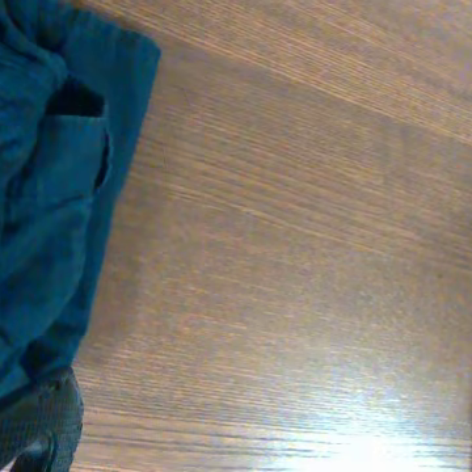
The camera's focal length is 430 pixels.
The alignment correction needed for the dark navy garment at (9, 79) in the gripper frame is 4.7 in left and 2.1 in up.
The dark navy garment is at a depth of 7.1 in.
